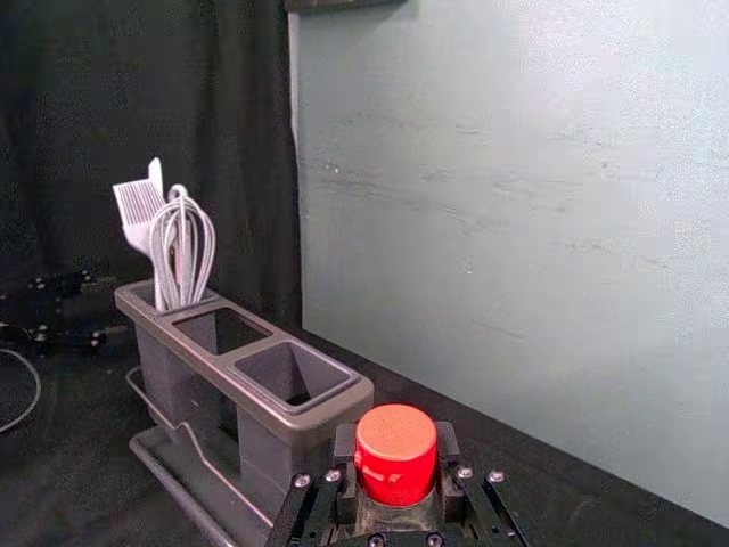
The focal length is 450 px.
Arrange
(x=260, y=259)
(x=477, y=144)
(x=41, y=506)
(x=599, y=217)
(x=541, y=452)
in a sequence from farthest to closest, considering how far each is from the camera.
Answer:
(x=260, y=259)
(x=477, y=144)
(x=599, y=217)
(x=541, y=452)
(x=41, y=506)

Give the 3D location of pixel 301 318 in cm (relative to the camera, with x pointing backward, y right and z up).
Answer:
(-111.8, -15.5, -10.9)

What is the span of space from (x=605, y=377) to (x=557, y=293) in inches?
5.84

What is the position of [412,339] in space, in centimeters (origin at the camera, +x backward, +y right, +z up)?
(-91.4, 10.0, -13.1)

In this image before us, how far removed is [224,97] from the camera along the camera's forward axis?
88.9 centimetres

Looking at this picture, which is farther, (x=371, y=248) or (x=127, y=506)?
(x=371, y=248)

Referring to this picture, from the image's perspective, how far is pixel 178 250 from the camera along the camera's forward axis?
1.131 ft

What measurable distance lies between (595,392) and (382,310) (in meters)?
0.423

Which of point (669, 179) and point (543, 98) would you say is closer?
point (669, 179)

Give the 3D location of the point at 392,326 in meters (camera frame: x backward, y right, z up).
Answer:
(-0.942, 0.060, -0.109)

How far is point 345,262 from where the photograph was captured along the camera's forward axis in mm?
978

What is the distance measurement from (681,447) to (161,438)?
0.700 metres

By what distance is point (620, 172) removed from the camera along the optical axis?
61.2 cm

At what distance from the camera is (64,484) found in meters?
0.372

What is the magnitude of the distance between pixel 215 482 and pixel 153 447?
0.259 ft

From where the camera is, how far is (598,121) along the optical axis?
612 millimetres

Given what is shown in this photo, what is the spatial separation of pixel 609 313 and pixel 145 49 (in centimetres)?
88.5

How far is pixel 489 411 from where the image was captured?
2.775 ft

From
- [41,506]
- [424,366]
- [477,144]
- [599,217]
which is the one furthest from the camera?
[424,366]

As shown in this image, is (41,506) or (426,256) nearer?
(41,506)

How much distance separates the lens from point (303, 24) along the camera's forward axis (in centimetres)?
88.4

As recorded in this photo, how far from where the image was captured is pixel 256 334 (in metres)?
0.318

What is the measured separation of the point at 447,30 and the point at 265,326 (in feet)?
2.016
